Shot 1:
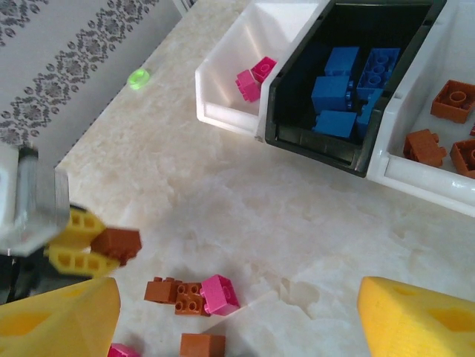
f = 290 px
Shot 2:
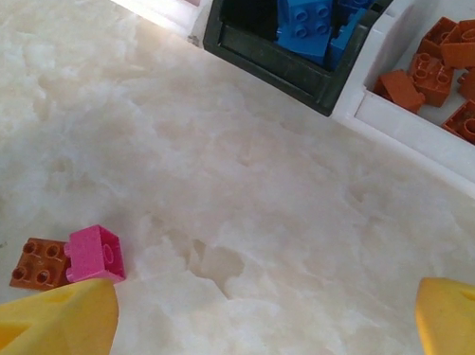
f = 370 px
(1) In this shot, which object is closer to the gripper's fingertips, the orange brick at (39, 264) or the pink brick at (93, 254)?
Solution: pink brick
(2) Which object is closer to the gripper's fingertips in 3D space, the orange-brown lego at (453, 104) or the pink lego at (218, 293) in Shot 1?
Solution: pink lego
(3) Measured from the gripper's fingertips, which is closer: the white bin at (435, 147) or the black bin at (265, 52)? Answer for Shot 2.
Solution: white bin
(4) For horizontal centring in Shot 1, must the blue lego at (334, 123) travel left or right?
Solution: left
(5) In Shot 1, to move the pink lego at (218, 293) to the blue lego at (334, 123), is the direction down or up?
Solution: up
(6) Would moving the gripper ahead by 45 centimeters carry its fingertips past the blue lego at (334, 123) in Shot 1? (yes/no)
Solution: Yes
